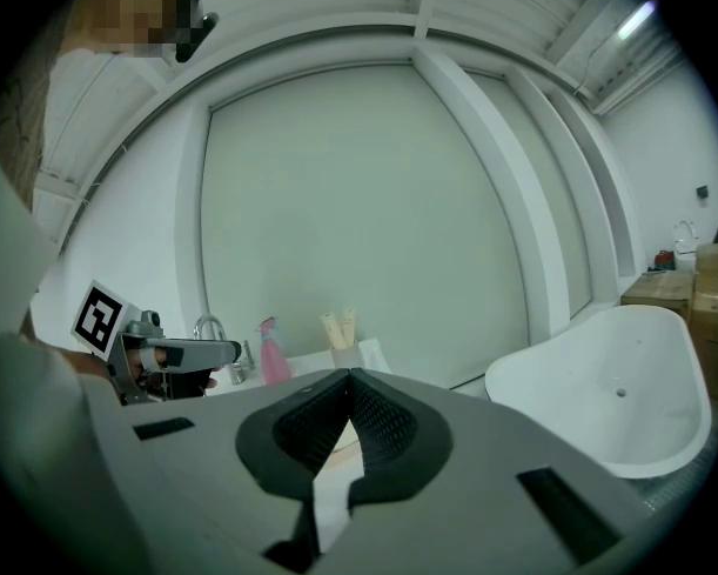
Out of the surface at x=261, y=405 and the surface at x=468, y=275, which one is the farther away?
Answer: the surface at x=468, y=275
Tell me how far into the scene the surface at x=498, y=346 sits, measured from the camera.
Answer: 74.8 cm
Can you tell how far the surface at x=410, y=205 is from the camera?
Answer: 76.6 cm
Estimate depth: the surface at x=303, y=135.
Answer: 77.8 cm
Compared with the surface at x=411, y=171, is the surface at x=330, y=439 closer to the camera? True or false?
Answer: true
How much distance lies between the surface at x=468, y=275 and the surface at x=330, y=439, point to point?
Answer: 86.8 cm
